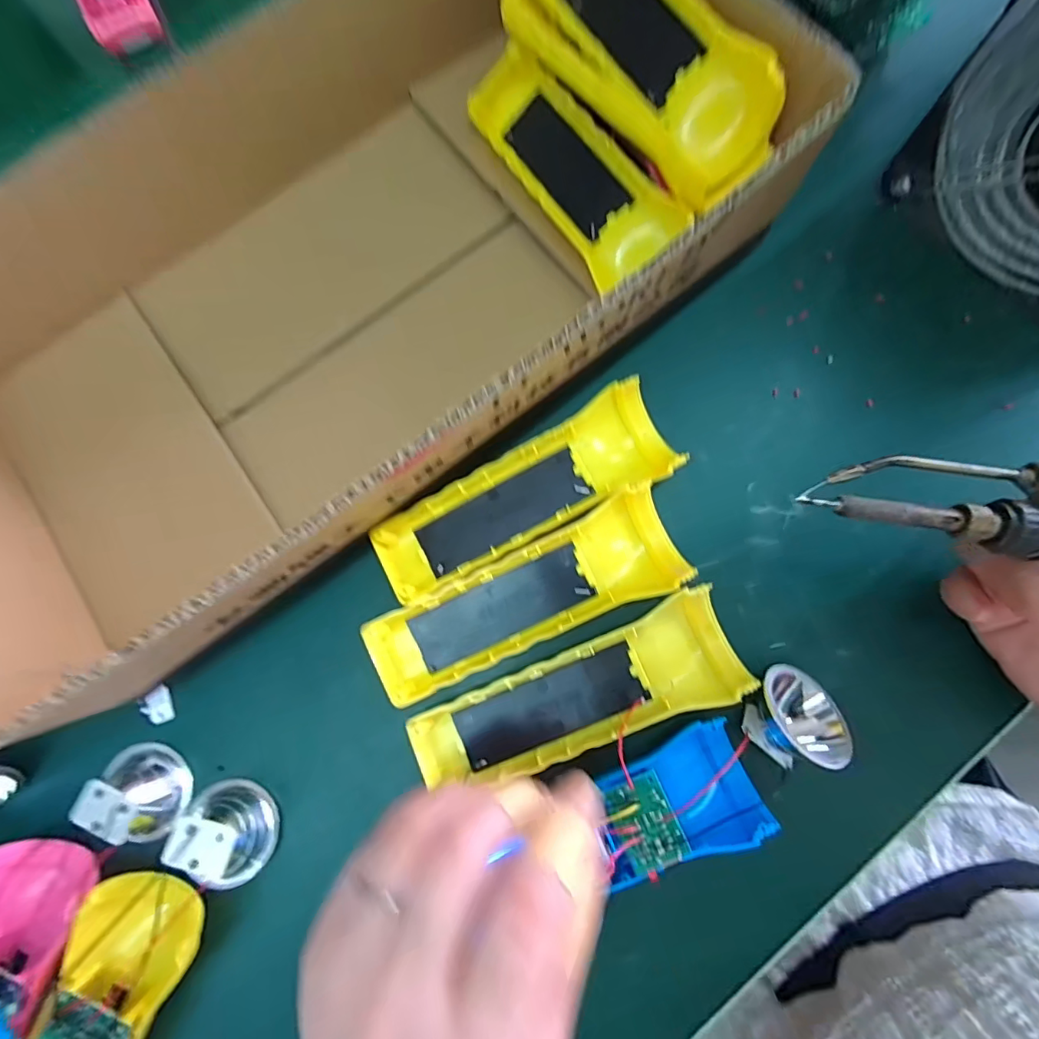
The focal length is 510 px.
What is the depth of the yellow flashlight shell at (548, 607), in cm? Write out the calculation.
Opposite edges: (378, 677), (667, 532)
Physical span: about 15.7 cm
Span in pixels = sqrt((667 - 378)^2 + (677 - 532)^2) = 323 px
Depth = focal length * physical span / span in pixels = 510 * 15.7 / 323 = 24.8 cm
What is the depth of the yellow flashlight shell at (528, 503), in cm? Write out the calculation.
Opposite edges: (379, 560), (653, 423)
Physical span: about 15.3 cm
Span in pixels = sqrt((653 - 379)^2 + (560 - 423)^2) = 306 px
Depth = focal length * physical span / span in pixels = 510 * 15.3 / 306 = 25.5 cm
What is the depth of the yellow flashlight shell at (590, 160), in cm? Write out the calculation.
Opposite edges: (476, 86), (653, 261)
Physical span: about 13.1 cm
Span in pixels = sqrt((653 - 476)^2 + (261 - 86)^2) = 249 px
Depth = focal length * physical span / span in pixels = 510 * 13.1 / 249 = 26.8 cm
